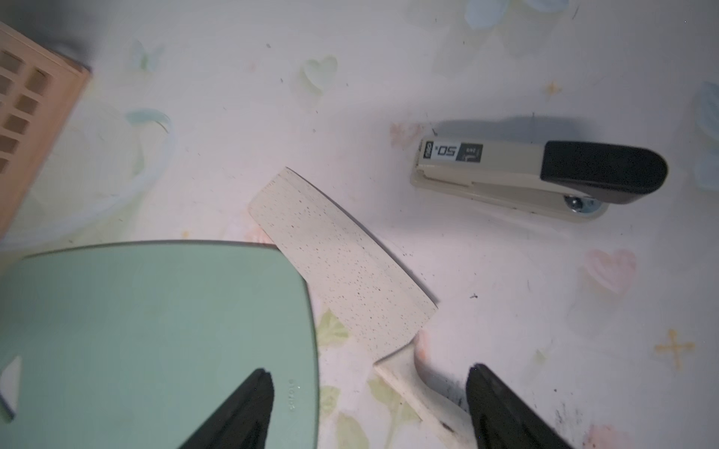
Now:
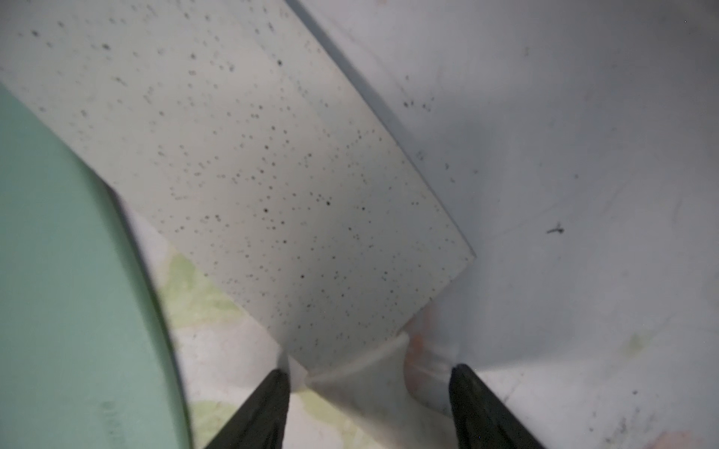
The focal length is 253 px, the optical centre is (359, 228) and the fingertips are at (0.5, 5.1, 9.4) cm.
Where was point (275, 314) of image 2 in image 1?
[361, 333]
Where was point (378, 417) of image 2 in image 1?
[404, 380]
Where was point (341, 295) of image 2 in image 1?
[385, 325]
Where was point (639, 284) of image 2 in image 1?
[526, 321]
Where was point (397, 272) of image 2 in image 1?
[406, 315]
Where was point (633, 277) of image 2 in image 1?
[522, 318]
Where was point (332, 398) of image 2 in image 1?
[383, 371]
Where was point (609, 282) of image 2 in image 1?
[510, 321]
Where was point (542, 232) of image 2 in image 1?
[468, 298]
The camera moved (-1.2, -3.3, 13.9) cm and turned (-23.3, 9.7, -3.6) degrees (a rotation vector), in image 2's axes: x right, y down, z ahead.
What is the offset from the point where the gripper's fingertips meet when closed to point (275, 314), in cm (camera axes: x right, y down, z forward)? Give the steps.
In image 1: (361, 333)
Lens distortion: small, but non-square pixels can throw off triangulation
Depth by eye ≈ 8.5 cm
Right of the camera ≈ -2.8 cm
Down from the camera ≈ 2.7 cm
From the fingertips = (right, down, depth) − fingertips = (-2.8, 2.7, 8.5) − (0.5, 5.1, 9.4) = (-3.3, -2.4, -0.9) cm
Would closing now pinch that exact spot? no
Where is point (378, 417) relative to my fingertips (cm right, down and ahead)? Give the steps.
In image 1: (404, 380)
Lens distortion: small
Without the rotation = (404, 380) rotated by (23.3, -9.7, 3.6) degrees = (352, 262)
Shift in y = 262 − 417 = -155 px
Pixels from centre = 262 − 228 = 34 px
Depth = (focal length × move down − pixels from centre × move ahead) / shift = (253 × (-3.3) − 34 × 13.9) / (-155) = (-834.9 − 472.6) / (-155) = -1307.5 / (-155) = 8.4 cm
Right of the camera ≈ 0.6 cm
Down from the camera ≈ 5.9 cm
From the fingertips = (right, down, depth) − fingertips = (0.6, 5.9, 8.4) − (0.5, 5.1, 9.4) = (0.1, 0.8, -1.0) cm
Would closing now pinch that exact spot? yes
